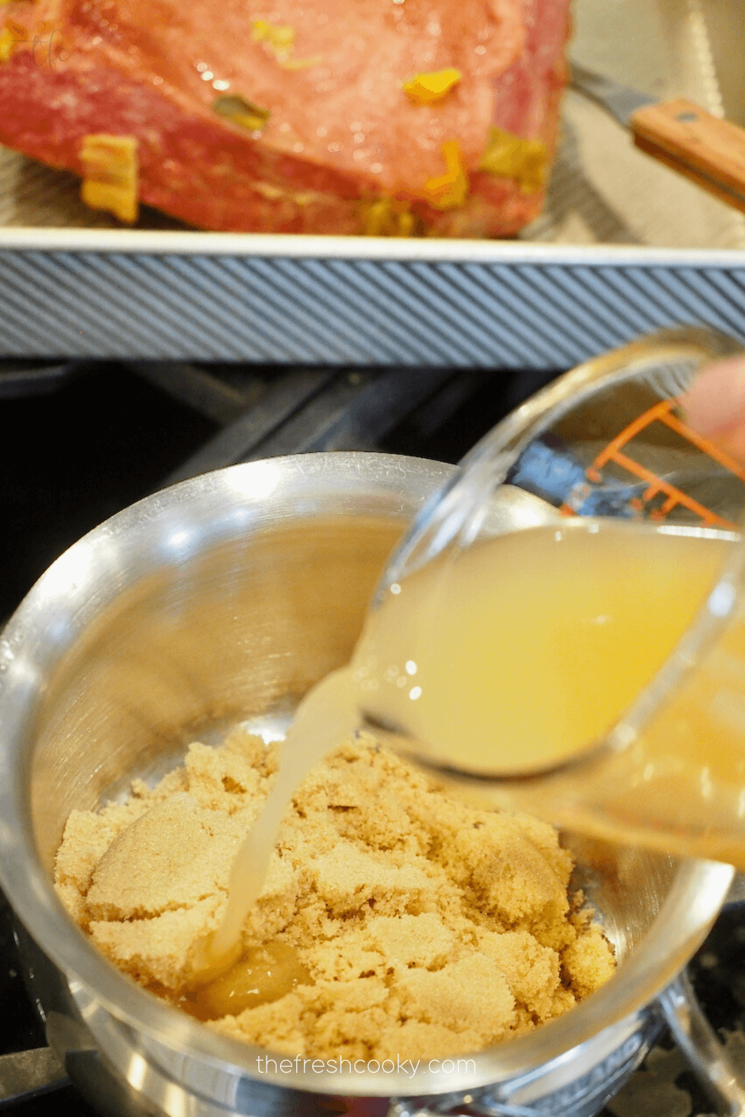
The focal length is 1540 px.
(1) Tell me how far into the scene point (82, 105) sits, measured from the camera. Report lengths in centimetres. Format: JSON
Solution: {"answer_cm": 44.8}
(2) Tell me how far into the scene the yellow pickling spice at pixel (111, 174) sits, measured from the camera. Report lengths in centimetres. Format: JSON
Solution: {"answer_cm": 45.3}
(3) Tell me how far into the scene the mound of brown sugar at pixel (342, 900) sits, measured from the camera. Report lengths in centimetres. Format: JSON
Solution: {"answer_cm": 33.0}
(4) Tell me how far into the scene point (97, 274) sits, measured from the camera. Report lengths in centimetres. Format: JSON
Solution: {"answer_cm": 42.9}
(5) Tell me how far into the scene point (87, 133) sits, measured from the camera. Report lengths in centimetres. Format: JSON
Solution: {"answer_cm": 45.2}
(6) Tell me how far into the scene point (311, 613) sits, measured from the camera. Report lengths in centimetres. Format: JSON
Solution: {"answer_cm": 38.2}
